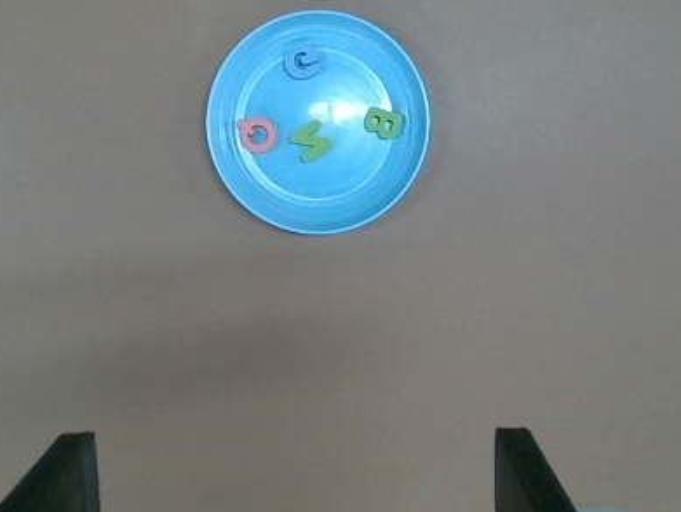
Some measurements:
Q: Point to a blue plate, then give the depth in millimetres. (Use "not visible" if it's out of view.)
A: column 354, row 185, 616 millimetres
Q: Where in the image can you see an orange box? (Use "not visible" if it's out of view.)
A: not visible
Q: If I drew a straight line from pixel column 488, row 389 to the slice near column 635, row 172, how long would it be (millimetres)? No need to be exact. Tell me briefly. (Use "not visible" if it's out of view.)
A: not visible
